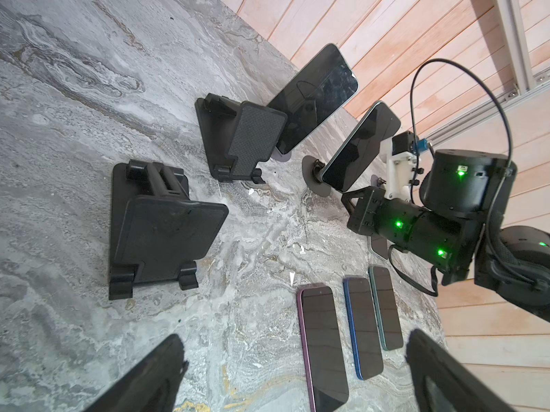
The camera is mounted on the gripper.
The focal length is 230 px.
Which horizontal and vertical shift centers the end effector on the separate black folding stand seen at column 164, row 228 in millimeters? Digits only. Use signs: + is right and up.
Answer:
[-94, 1]
distance from fingertips to the phone stand seen at column 311, row 165 in millimeters? Digits only.
Answer:
398
Find the depth of the separate black folding stand seen at column 164, row 228. Measure in millimeters. Digits only.
Answer:
171
